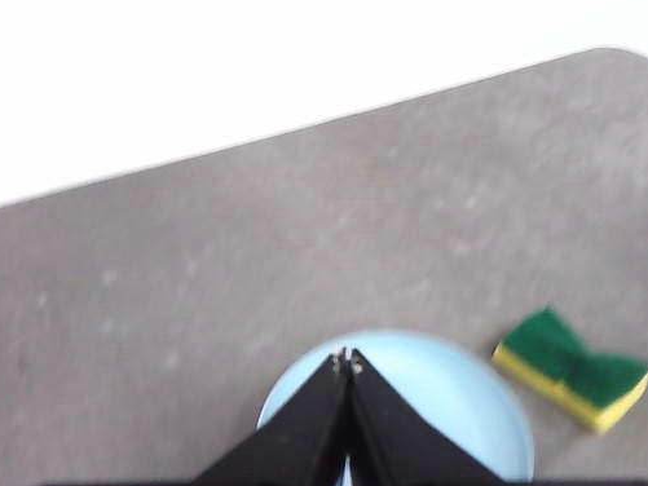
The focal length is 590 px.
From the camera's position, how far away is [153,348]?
54.4 centimetres

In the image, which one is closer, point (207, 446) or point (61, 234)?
point (207, 446)

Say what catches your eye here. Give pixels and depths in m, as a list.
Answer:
- sponge (572,370): 0.468 m
- plate (466,406): 0.469 m

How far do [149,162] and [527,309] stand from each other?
51.4cm

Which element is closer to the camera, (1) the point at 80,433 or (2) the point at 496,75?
(1) the point at 80,433

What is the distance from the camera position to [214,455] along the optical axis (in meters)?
0.46

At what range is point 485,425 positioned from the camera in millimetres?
454

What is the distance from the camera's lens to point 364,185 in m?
0.75

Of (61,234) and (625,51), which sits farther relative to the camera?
(625,51)

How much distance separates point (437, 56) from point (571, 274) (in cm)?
46.4

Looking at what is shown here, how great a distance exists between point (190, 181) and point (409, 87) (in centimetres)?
38.8

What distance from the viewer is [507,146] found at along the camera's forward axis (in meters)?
0.81

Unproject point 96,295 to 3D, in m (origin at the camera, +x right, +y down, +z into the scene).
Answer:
(-0.228, 0.053, 0.601)

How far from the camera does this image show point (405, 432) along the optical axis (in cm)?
9.0

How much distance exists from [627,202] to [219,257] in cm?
48.8

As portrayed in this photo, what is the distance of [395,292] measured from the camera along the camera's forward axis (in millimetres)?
589

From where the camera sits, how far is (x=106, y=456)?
0.46m

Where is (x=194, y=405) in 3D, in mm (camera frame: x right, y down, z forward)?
(-107, 135, 492)
